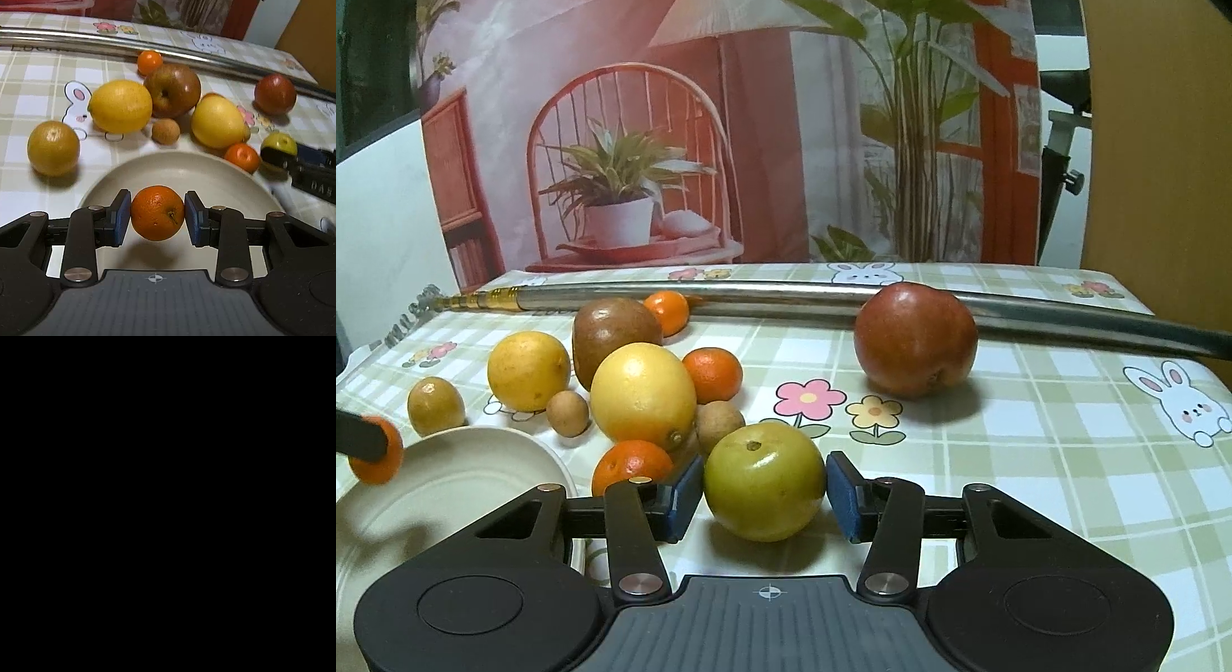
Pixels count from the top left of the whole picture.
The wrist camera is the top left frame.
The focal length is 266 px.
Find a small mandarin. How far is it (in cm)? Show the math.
Location: (156, 213)
Opposite edges: (155, 185), (160, 241)
Apparent size = √((160 − 155)² + (241 − 185)²) = 56 px
True size ≈ 3.1 cm
Depth = focal length × true size ÷ apparent size = 266 × 3.1 ÷ 56 = 14.7 cm
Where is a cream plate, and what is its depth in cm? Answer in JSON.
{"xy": [195, 173], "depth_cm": 24.7}
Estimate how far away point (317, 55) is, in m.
0.613
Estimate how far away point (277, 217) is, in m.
0.092
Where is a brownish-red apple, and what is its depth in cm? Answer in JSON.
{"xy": [173, 89], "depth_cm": 27.7}
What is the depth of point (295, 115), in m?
0.414
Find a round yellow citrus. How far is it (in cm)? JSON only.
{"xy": [53, 148], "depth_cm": 19.3}
